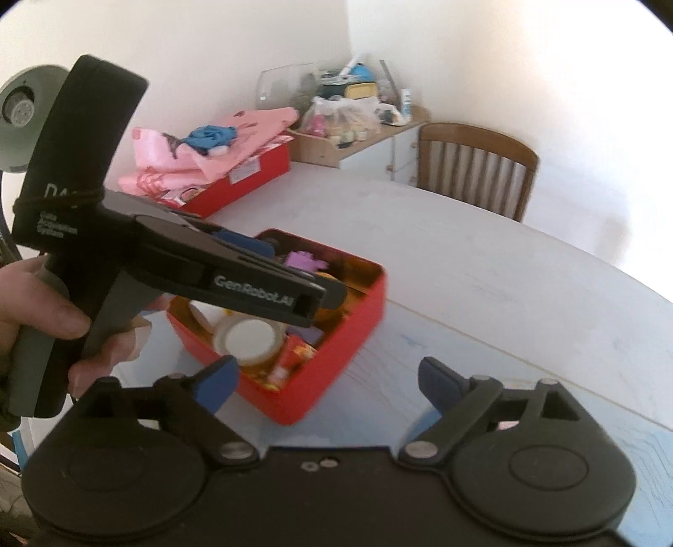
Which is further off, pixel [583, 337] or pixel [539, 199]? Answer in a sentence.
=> Pixel [539, 199] lies farther out.
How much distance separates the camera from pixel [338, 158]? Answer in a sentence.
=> I'd say 70.0 cm.
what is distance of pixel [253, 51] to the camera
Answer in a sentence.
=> I'd say 69.0 cm.
